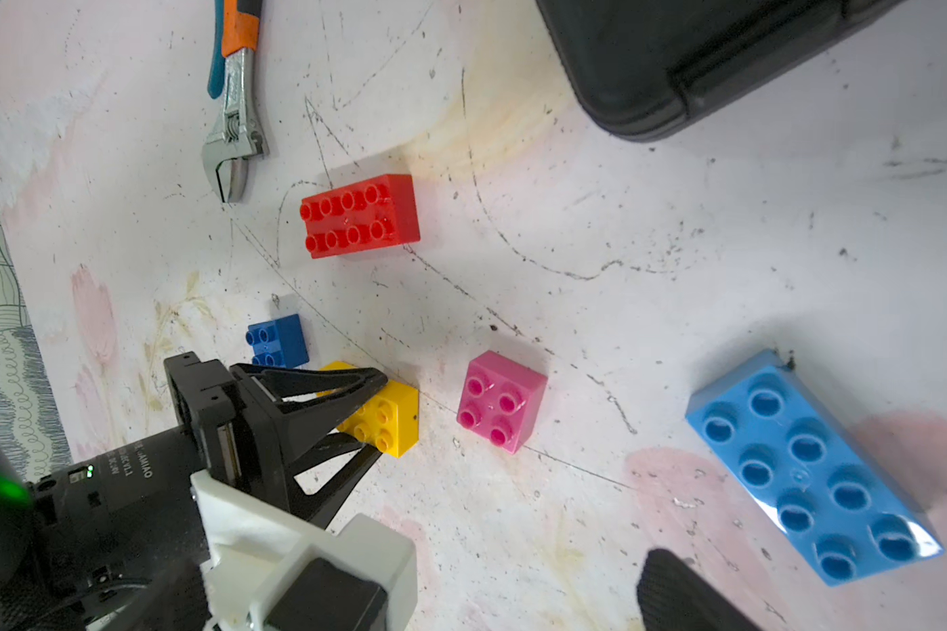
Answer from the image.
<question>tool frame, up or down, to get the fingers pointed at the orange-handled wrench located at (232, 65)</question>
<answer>For pointing at the orange-handled wrench located at (232, 65), the required vertical shift in gripper coordinates is up.</answer>
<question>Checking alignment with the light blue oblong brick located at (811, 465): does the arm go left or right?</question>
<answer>I'd say right.</answer>
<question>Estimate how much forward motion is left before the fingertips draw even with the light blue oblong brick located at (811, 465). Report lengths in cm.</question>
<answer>The light blue oblong brick located at (811, 465) is 4.7 cm ahead.</answer>
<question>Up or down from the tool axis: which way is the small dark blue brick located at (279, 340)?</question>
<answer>For pointing at the small dark blue brick located at (279, 340), the required vertical shift in the end effector's frame is down.</answer>
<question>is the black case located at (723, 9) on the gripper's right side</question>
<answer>yes</answer>
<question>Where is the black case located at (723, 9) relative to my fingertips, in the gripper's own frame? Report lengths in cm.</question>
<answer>Measured from the fingertips in the gripper frame, the black case located at (723, 9) lies 6.5 cm to the right, 10.0 cm up and 5.4 cm forward.</answer>
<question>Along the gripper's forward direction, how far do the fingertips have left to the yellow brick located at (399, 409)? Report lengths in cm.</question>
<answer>It's 13.5 cm.</answer>
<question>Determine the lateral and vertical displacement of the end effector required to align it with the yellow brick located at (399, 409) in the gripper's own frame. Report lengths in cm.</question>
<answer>The in-plane displacement from the gripper axis to the yellow brick located at (399, 409) amounts to 1.1 cm to the left and 5.9 cm down.</answer>
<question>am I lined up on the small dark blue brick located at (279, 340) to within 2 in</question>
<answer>no</answer>
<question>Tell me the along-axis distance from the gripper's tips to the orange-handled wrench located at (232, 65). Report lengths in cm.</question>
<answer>24.9 cm more.</answer>
